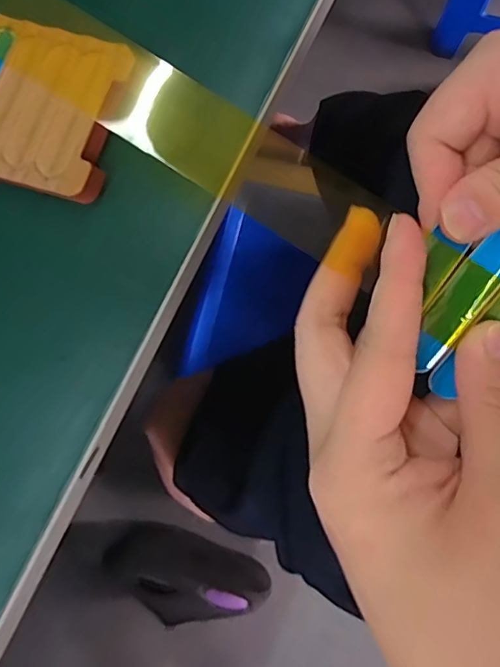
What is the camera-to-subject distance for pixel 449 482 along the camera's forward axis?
15.9cm

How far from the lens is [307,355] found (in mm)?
189

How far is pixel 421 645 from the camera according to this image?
0.541ft

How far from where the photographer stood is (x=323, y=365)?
0.185 meters

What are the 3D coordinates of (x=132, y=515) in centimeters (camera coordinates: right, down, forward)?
(-16.0, 24.2, 95.5)

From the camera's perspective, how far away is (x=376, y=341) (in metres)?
0.154

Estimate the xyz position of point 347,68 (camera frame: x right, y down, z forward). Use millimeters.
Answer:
(189, -510, 858)

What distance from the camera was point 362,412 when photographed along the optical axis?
151 mm

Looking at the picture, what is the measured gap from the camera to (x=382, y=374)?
0.152 metres

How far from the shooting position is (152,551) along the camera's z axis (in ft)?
2.960

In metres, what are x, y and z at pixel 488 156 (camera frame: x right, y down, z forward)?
(0.087, -0.065, 0.164)

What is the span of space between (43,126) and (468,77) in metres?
0.185

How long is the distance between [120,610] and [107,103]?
2.960ft

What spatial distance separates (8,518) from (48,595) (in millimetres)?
415

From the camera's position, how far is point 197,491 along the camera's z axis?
0.499 m
